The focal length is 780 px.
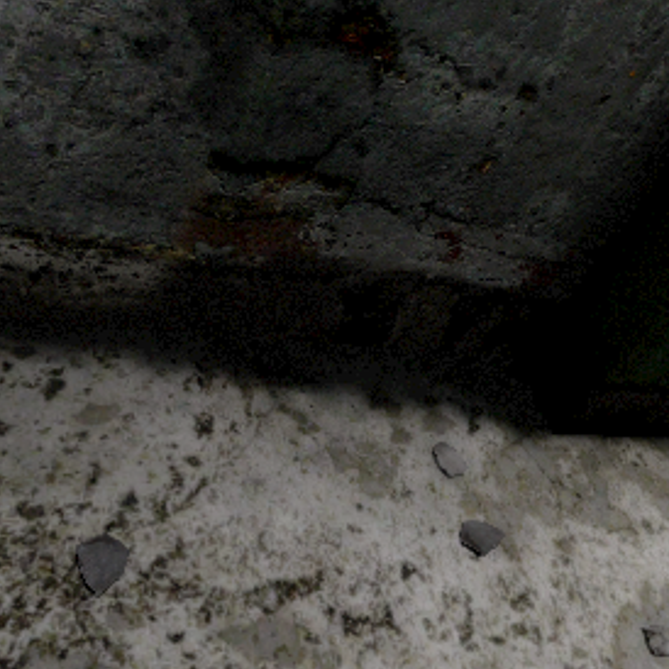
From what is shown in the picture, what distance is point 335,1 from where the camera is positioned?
240 cm

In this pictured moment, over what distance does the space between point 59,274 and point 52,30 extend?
86 cm

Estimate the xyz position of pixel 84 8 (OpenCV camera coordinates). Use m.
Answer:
(-0.65, -0.84, 2.25)

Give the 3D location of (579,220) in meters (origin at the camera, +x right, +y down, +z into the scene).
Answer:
(1.05, -0.46, 3.30)

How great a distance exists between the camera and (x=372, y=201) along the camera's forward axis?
295 cm

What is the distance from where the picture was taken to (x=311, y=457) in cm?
295

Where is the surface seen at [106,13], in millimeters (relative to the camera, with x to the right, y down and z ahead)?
(-599, -840, 2273)

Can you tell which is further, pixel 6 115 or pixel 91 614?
pixel 6 115

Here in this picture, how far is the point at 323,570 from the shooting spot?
260 centimetres

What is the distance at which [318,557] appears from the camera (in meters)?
2.63

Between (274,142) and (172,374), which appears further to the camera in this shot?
(172,374)

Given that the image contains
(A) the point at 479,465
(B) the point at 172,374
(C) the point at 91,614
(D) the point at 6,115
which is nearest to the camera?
(C) the point at 91,614

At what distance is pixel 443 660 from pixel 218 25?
2.08 meters

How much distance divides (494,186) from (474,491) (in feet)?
3.96

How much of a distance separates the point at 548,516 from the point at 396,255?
1254mm

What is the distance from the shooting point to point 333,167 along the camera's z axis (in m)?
2.81

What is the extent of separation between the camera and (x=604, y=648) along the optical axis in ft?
9.07

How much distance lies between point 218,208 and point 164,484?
3.17 feet

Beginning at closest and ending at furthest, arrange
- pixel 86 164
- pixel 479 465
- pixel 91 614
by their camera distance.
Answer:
pixel 91 614, pixel 86 164, pixel 479 465

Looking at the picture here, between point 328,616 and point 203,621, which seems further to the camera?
point 328,616

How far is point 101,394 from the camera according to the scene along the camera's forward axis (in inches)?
111

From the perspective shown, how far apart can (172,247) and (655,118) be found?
187 centimetres

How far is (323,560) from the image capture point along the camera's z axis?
2631 mm
